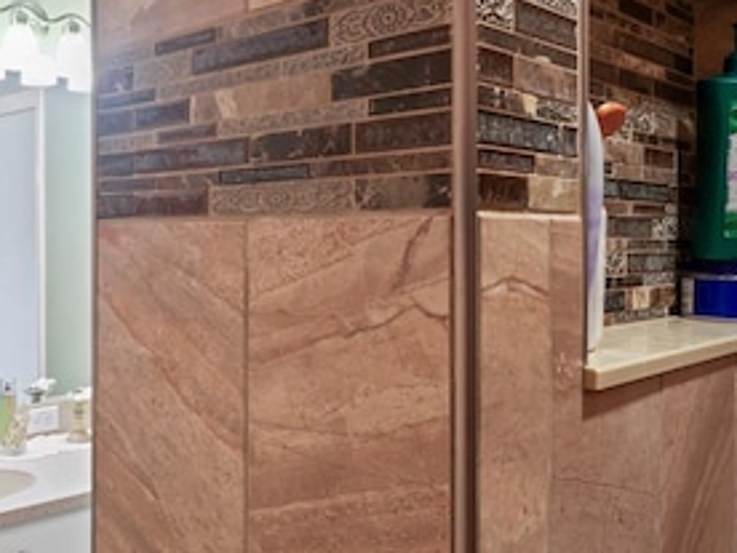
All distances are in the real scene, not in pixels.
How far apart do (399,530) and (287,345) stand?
15 centimetres

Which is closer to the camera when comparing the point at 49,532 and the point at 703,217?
the point at 703,217

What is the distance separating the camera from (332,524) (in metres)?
0.63

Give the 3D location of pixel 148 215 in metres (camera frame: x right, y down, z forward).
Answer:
(-0.19, -0.05, 0.75)

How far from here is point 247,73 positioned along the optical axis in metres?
0.67

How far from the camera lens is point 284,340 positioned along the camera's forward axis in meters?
0.65

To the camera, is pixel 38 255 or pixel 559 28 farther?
pixel 38 255

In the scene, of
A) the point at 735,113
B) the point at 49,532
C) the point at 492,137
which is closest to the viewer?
the point at 492,137

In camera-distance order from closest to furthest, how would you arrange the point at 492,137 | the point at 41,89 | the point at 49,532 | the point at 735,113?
the point at 492,137 → the point at 735,113 → the point at 49,532 → the point at 41,89

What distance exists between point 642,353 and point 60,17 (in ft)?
7.28

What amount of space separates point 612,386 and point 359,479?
0.25 metres

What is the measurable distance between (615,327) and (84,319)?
5.98ft

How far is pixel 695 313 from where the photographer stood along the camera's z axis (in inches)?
53.8

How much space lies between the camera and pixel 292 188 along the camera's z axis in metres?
0.65

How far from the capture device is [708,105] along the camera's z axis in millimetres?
1329

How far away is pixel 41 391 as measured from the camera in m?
2.47

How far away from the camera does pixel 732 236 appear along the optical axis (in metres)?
1.33

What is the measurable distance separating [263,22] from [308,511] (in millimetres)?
365

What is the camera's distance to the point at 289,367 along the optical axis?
2.12 ft

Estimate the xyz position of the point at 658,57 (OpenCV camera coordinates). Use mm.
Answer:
(386, -305, 1305)

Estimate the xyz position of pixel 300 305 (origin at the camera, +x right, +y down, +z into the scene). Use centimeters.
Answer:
(-5, 2, 64)

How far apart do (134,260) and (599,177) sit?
1.47 feet

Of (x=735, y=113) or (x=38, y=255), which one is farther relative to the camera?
(x=38, y=255)
